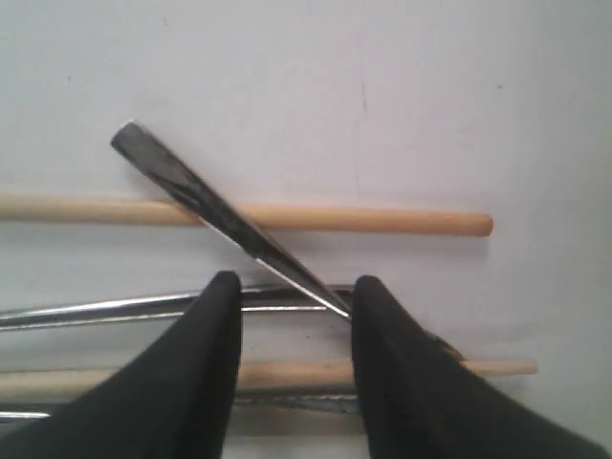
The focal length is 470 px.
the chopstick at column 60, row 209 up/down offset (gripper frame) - Up 27 millimetres
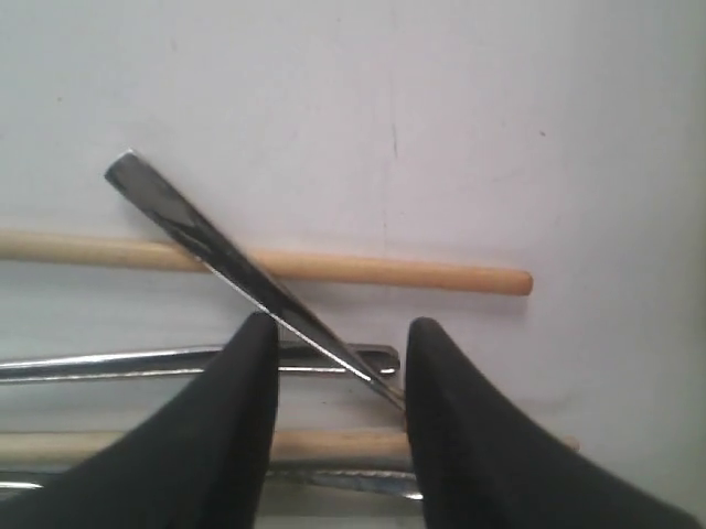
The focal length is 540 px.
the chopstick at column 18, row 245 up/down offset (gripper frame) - Up 27 millimetres
